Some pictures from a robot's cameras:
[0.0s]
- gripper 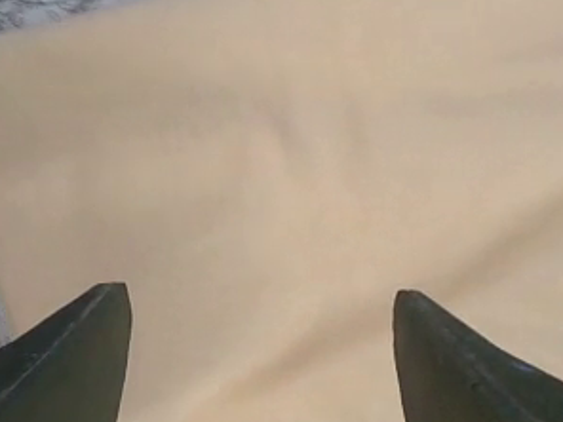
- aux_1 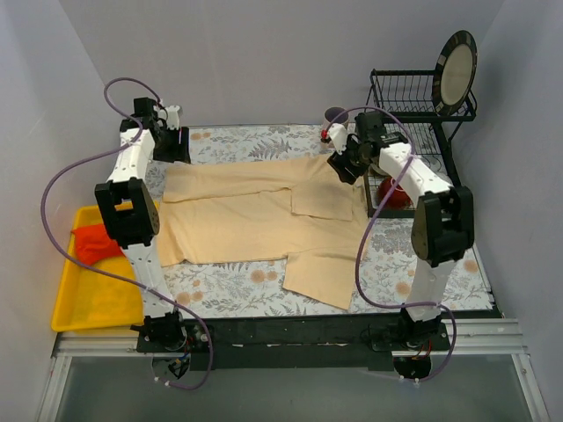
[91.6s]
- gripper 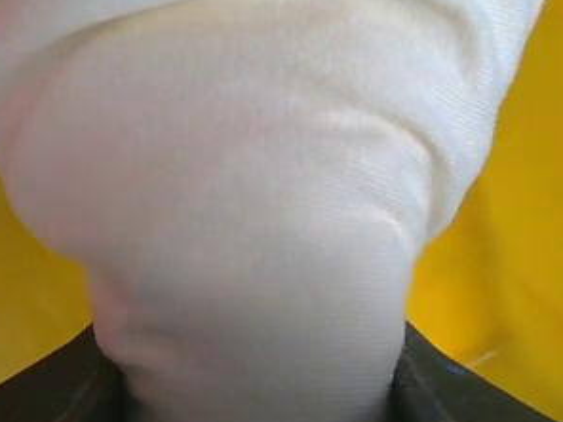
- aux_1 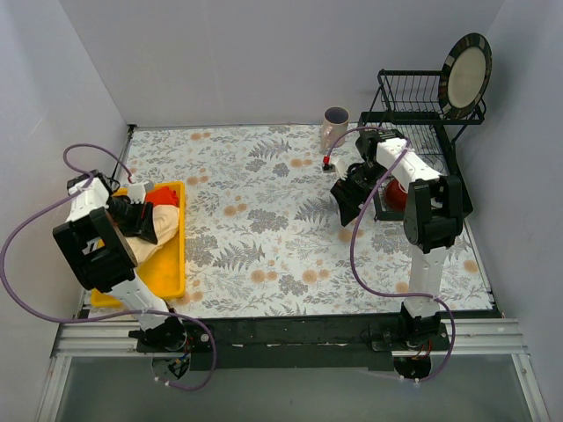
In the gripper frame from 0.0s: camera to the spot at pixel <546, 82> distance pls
10.2 inches

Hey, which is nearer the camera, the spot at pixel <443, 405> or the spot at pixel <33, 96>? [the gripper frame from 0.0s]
the spot at pixel <443, 405>

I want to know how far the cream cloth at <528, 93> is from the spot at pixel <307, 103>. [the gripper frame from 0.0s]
3.0 inches

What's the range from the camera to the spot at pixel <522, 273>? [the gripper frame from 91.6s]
9.8 inches

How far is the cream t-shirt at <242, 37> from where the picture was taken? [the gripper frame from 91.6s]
3.5 inches

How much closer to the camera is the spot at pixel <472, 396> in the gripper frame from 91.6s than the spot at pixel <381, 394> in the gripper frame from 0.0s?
7.6 inches

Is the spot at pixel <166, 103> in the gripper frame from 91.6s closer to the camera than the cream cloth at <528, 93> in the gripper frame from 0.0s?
yes

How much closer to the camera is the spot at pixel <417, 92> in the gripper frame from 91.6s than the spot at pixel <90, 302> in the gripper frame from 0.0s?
1.4 inches

